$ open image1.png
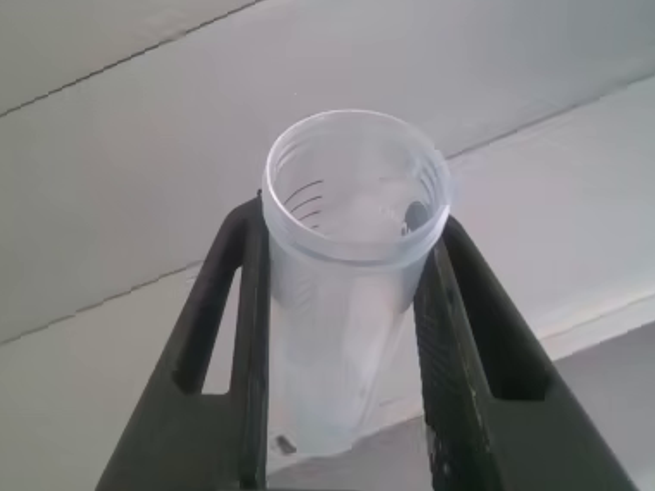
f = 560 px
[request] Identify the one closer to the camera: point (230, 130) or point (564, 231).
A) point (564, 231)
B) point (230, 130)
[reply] A)
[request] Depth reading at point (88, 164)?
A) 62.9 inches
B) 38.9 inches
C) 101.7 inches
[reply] B)
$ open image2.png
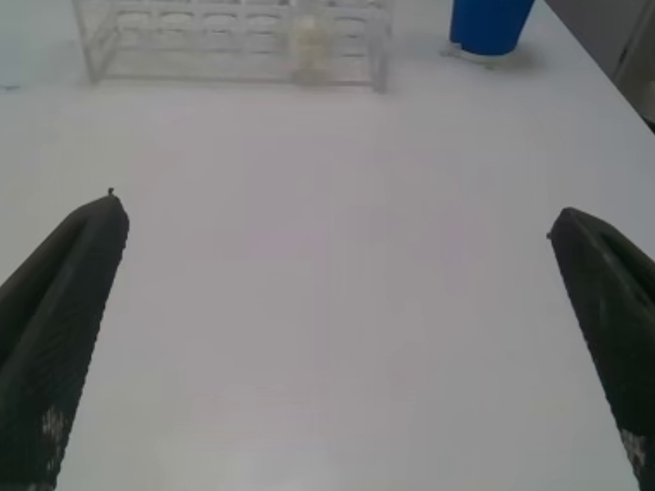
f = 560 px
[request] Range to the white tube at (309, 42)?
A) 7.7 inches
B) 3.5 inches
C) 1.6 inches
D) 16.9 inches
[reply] D)
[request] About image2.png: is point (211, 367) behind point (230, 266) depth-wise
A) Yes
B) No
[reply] B)
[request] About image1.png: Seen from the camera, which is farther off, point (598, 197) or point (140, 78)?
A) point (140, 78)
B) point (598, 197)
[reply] A)
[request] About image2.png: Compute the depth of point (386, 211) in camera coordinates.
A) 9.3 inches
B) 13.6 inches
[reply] B)
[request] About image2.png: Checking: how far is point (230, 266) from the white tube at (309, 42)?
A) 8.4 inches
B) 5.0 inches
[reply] A)
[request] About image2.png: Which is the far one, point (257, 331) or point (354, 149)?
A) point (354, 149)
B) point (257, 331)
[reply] A)
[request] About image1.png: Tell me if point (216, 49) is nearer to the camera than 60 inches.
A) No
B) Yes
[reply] B)
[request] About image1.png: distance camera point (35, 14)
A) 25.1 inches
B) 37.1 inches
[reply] B)
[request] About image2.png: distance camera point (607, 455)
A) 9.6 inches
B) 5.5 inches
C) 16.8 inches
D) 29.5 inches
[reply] A)
